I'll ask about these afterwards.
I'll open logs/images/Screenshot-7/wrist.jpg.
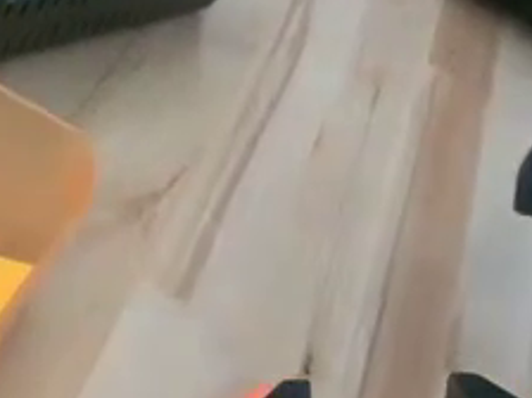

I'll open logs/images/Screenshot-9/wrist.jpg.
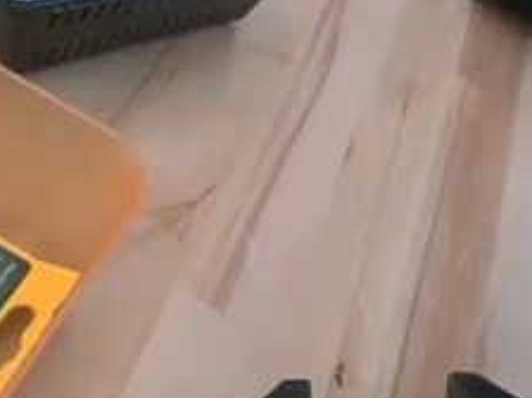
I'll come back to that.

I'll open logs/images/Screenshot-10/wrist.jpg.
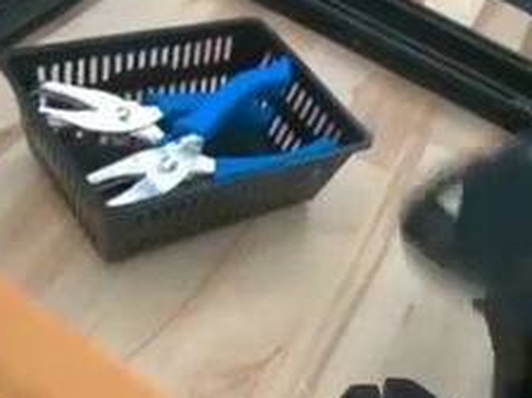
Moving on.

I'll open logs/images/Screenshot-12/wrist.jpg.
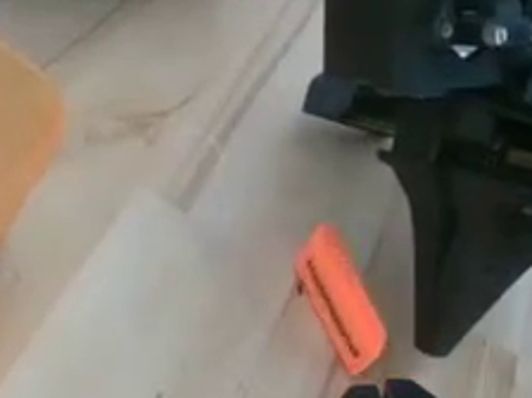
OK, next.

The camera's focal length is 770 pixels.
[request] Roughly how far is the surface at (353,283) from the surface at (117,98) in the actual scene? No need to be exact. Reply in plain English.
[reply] From the surface at (353,283) to the surface at (117,98) it is 5 in.
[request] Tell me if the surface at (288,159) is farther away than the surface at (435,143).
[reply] Yes.
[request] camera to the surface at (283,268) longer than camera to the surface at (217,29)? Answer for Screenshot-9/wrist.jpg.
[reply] No.
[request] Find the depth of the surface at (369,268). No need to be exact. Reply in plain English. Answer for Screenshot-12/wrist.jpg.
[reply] The scene depth at the surface at (369,268) is 13 in.
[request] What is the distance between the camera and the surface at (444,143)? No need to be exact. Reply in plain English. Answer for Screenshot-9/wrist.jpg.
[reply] In camera coordinates, the surface at (444,143) has a depth of 16 in.
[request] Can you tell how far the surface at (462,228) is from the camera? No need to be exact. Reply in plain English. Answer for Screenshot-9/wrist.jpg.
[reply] The camera sees the surface at (462,228) at a depth of 15 in.
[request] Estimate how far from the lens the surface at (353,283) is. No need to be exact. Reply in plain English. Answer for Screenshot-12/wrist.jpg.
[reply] The surface at (353,283) has a depth from the camera of 12 in.
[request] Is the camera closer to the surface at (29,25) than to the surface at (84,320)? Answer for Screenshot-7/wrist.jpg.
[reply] No.
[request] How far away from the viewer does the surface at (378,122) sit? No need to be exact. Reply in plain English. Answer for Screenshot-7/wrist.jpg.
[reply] The surface at (378,122) is at a depth of 16 in.
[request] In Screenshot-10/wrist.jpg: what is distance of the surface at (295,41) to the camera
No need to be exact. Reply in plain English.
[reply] Along the camera's viewing axis, the surface at (295,41) is 22 in out.
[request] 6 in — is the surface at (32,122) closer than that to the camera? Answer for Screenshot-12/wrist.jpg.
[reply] No.
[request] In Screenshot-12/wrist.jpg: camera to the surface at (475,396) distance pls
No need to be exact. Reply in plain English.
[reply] From where the picture was taken, the surface at (475,396) is about 12 in away.
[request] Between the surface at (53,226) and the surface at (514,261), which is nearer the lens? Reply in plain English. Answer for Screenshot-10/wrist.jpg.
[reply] Comparing the surface at (514,261) and the surface at (53,226), the smaller distance from the camera belongs to the surface at (514,261).
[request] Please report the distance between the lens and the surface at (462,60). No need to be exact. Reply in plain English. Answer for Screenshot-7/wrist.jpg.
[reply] The estimated depth of the surface at (462,60) from the camera is 19 in.
